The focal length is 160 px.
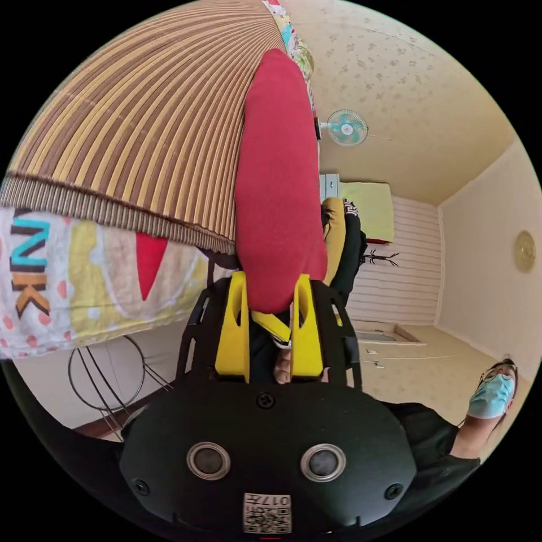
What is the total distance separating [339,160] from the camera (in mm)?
1935

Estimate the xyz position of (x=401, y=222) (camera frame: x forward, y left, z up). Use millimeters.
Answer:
(2385, -2472, 1041)

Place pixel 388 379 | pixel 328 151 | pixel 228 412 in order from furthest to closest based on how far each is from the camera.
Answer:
pixel 328 151
pixel 388 379
pixel 228 412

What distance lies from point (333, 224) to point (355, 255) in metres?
0.156

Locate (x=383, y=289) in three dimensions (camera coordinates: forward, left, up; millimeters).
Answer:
(2575, -2077, -245)

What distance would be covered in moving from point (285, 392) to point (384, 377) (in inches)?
64.18

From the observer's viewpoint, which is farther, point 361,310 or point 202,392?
point 361,310

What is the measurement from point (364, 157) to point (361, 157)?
5.1 centimetres

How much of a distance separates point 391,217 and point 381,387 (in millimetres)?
2525

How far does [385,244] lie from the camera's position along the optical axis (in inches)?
98.68

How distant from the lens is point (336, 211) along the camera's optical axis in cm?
53.7

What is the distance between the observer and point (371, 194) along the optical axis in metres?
2.230

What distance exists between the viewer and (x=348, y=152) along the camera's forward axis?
5.629 feet

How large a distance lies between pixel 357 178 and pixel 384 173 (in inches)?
19.77

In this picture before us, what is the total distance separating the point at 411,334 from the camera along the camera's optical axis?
1.952 meters

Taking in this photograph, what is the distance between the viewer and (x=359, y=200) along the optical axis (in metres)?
2.309

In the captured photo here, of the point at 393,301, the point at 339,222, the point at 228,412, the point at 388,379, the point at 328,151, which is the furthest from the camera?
the point at 393,301

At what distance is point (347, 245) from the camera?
0.566m

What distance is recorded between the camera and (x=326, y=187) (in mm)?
2310

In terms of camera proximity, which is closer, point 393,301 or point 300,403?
point 300,403

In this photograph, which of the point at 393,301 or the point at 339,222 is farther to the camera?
the point at 393,301

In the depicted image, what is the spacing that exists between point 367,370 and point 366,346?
615 mm

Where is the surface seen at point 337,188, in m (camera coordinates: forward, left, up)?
(2.264, -1.056, 1.437)
